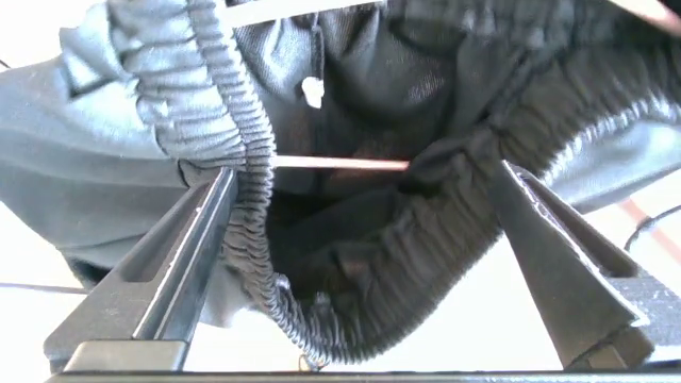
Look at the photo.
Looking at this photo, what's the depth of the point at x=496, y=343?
1189 mm
